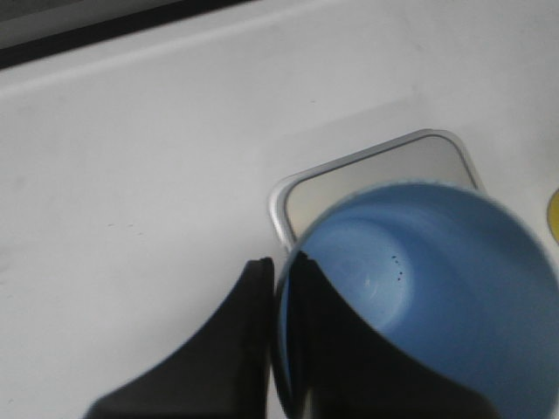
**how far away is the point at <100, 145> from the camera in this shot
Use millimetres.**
about 312 millimetres

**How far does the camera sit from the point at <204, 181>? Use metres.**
about 0.316 metres

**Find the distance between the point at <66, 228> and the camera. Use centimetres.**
about 29.6 centimetres

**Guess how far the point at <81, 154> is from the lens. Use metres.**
about 0.308 metres

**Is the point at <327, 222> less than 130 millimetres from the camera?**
no

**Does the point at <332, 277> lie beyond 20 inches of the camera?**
no

